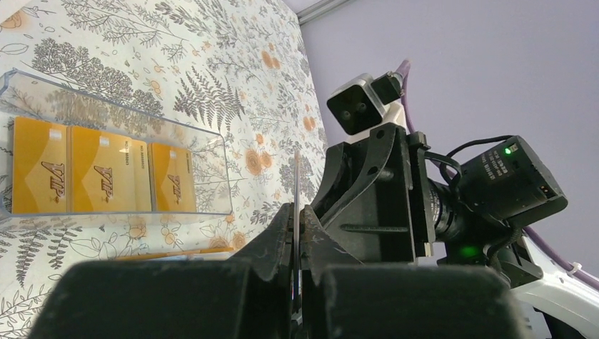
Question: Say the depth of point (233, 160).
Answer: 46.9 centimetres.

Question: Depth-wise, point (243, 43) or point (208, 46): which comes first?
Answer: Point (208, 46).

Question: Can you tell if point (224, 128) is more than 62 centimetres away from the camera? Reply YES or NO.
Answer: NO.

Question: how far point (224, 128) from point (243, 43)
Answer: 21.5 centimetres.

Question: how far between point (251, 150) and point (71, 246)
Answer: 30.3 centimetres.

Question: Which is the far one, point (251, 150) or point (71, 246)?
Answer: Point (251, 150).

